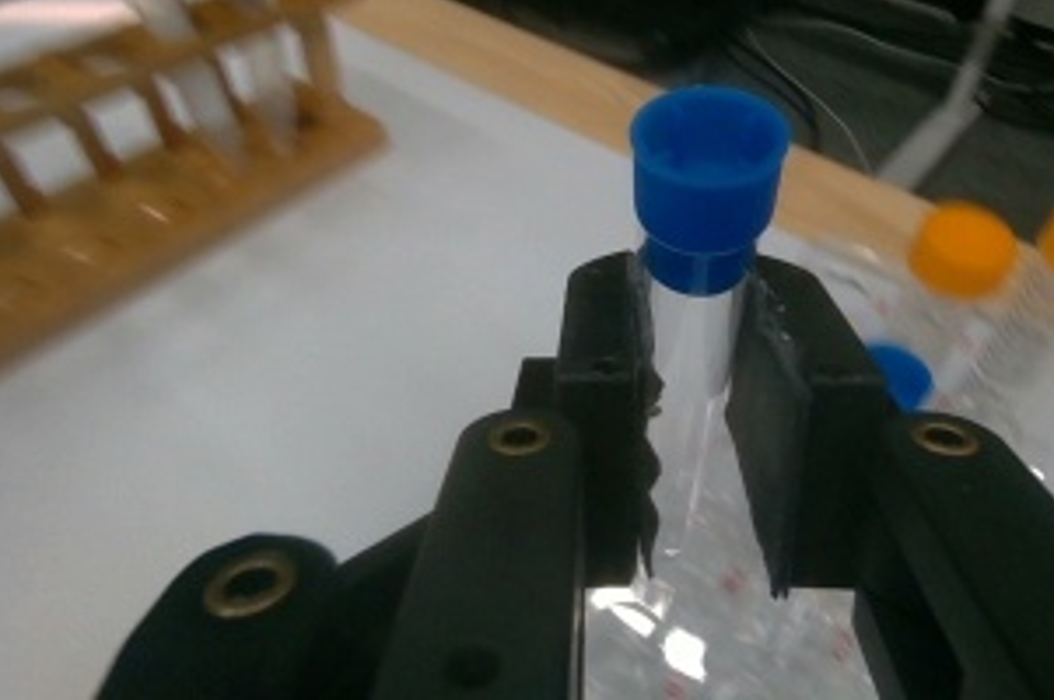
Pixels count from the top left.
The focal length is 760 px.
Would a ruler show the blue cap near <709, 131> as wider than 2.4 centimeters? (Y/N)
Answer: N
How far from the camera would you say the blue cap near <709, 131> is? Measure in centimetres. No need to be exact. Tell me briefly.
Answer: Estimated at 7 centimeters.
